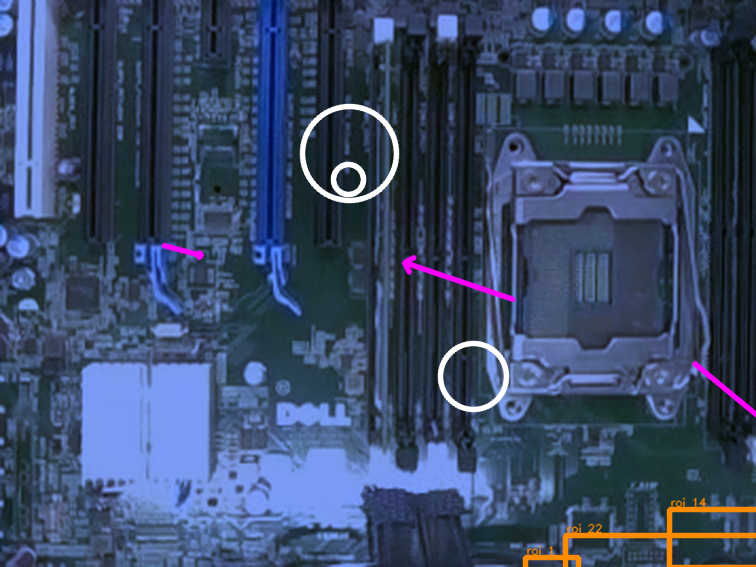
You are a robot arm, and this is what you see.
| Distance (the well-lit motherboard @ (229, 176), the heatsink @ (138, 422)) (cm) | 9.3 |
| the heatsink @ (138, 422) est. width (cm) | 4.6 |
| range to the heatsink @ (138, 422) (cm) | 29.3 |
